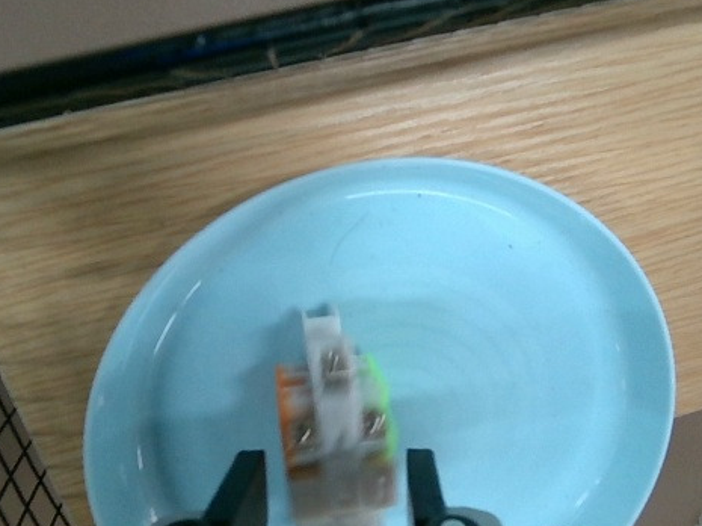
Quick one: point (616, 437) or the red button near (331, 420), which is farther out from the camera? point (616, 437)
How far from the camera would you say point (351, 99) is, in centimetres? 16.4
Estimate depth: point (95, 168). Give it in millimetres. 162
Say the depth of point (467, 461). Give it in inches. 8.0
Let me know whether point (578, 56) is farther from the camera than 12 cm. yes
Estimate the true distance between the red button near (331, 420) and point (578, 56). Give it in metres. 0.124
